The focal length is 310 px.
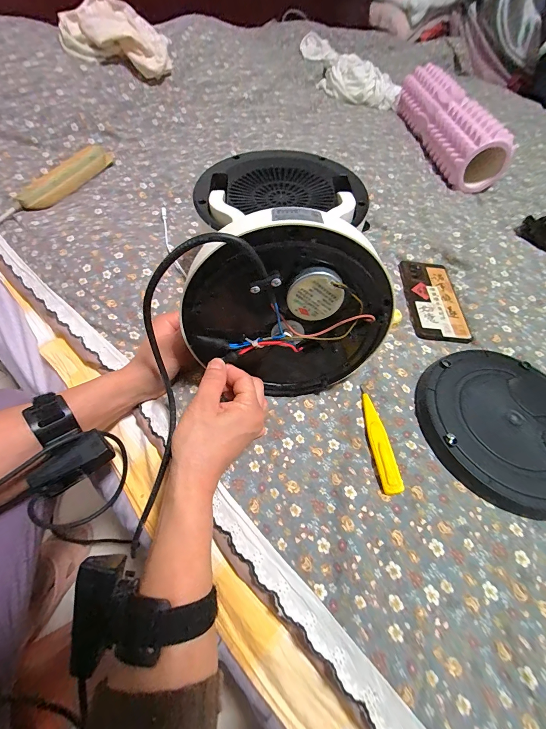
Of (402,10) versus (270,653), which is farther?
(402,10)

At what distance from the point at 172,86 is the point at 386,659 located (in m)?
1.024

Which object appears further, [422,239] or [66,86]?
[66,86]

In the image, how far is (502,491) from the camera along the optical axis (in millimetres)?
292

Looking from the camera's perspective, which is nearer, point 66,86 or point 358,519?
point 358,519

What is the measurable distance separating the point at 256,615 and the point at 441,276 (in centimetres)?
52.3

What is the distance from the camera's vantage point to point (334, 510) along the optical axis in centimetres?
30.1

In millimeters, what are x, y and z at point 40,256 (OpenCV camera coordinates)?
(-346, -161, 468)

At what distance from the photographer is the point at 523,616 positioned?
0.254 metres

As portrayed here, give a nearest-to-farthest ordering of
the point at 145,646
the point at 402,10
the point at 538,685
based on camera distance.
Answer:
the point at 145,646 < the point at 538,685 < the point at 402,10

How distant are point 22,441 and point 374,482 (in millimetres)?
345

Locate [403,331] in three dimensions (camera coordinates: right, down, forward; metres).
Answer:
(0.185, -0.047, 0.444)

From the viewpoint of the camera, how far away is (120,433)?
382 millimetres

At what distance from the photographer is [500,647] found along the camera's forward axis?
0.246 meters

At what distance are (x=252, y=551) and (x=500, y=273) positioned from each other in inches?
21.67

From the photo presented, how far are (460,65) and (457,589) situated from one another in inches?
71.48

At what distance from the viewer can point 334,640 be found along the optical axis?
0.845 feet

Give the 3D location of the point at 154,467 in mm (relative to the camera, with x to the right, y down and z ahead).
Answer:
(-136, 119, 359)

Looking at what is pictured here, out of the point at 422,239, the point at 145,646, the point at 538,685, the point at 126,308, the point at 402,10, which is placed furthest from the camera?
the point at 402,10

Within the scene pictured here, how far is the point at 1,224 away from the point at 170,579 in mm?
599

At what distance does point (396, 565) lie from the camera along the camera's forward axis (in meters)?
0.271

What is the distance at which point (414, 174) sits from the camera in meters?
0.731

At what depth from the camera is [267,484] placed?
319 mm
